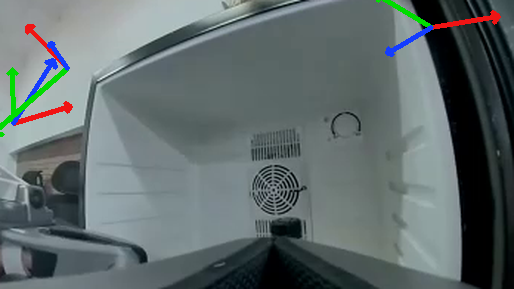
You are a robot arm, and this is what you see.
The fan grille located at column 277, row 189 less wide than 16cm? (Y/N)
Y
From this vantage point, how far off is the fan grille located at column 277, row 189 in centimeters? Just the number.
36.2
